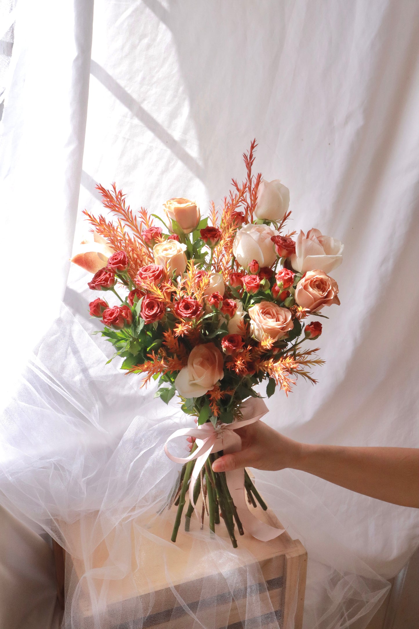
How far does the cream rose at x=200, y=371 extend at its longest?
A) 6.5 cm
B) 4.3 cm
A
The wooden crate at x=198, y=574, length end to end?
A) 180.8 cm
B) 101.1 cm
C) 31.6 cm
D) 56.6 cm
C
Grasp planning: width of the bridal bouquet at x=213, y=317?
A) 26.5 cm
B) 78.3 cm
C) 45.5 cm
A
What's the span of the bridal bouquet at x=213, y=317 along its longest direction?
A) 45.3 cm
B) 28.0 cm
A
